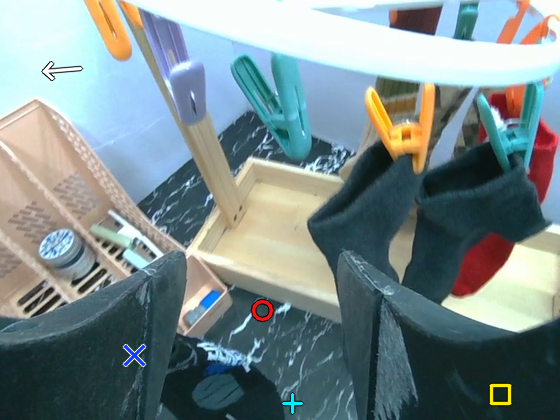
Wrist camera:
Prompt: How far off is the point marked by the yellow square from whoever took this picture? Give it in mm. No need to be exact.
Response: ~49 mm

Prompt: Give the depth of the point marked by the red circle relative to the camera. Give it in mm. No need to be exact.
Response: ~588 mm

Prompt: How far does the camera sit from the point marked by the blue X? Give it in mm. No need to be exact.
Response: ~95 mm

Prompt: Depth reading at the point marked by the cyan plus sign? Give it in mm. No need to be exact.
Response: ~498 mm

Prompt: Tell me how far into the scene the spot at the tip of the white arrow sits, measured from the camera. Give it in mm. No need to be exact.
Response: ~546 mm

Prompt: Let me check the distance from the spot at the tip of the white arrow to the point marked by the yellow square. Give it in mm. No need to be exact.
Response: ~660 mm

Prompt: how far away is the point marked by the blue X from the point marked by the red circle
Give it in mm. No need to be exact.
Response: ~507 mm

